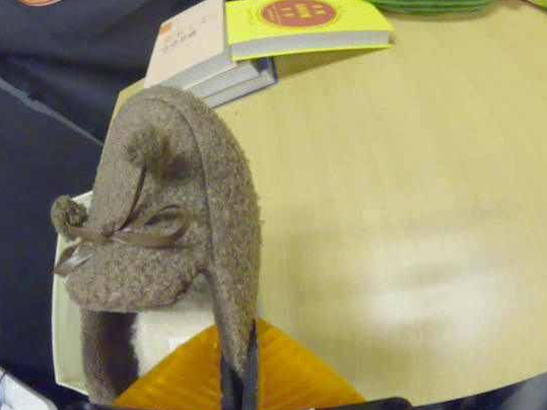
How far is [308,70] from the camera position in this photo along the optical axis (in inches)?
21.02

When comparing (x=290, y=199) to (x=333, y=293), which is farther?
(x=290, y=199)

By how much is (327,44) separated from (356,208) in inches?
11.64

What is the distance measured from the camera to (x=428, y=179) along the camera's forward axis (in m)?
0.36

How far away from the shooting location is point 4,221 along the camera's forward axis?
0.73 metres

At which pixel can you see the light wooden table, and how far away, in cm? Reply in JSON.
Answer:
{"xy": [470, 206], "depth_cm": 32.3}

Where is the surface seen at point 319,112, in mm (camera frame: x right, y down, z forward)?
(73, -162, 483)

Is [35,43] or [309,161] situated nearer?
[309,161]

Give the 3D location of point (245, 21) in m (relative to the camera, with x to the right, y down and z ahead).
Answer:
(-0.038, -0.346, 0.459)

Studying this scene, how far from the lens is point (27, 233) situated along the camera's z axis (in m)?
0.80

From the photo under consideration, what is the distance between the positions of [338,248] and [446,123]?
23.6cm

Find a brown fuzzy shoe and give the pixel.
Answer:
(175, 226)

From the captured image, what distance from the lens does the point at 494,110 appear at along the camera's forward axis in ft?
1.14

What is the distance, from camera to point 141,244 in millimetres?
125

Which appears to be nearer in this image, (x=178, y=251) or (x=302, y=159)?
(x=178, y=251)

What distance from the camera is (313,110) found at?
0.49m

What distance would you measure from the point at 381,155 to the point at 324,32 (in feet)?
0.77

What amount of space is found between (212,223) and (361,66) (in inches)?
18.85

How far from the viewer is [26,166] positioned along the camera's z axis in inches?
31.07
